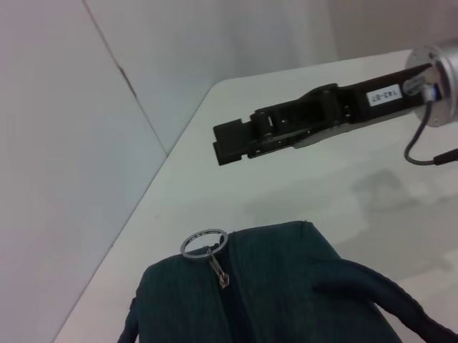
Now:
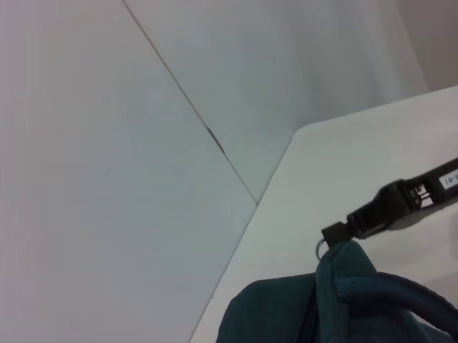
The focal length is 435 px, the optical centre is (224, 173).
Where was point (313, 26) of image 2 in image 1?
out of view
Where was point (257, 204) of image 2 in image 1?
[167, 154]
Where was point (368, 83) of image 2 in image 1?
[286, 46]
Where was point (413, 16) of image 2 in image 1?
out of view
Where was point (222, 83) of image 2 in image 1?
[139, 20]
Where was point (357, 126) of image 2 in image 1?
[273, 86]
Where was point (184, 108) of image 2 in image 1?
[95, 41]
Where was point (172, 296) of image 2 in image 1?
[67, 244]
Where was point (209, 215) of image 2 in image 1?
[114, 162]
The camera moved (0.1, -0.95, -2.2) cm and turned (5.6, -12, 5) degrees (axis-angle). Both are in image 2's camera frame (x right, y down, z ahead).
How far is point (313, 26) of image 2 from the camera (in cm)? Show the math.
Match in image 1: out of view, so can't triangulate
Depth ≈ 91.1 cm
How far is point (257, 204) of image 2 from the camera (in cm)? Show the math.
Match in image 1: (167, 154)
Lens distortion: small
Corrected for the turn = (167, 154) rotated by (-5.6, 12, -5) degrees = (259, 198)
Shift in y = 198 - 204 = -6 px, too small to triangulate
Depth ≈ 66.0 cm
